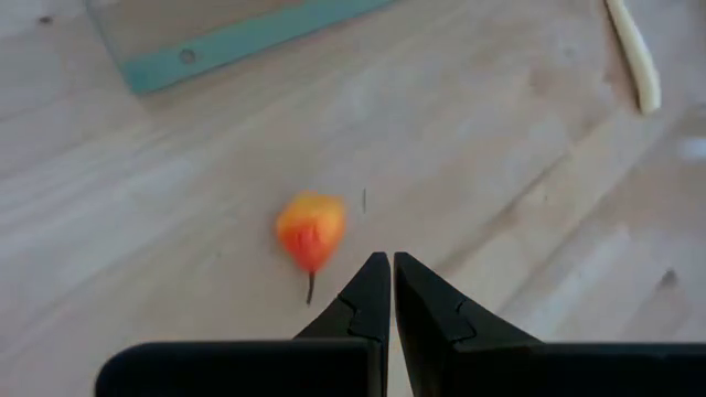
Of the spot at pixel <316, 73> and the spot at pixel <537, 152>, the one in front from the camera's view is the spot at pixel <316, 73>.
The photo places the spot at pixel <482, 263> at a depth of 0.221m.
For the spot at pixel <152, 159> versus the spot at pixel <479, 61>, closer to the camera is the spot at pixel <152, 159>.
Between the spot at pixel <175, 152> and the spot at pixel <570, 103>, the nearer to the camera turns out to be the spot at pixel <175, 152>.
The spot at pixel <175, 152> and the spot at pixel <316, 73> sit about 0.079m from each other.
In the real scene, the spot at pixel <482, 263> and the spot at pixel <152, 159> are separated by 0.187m, point to point.
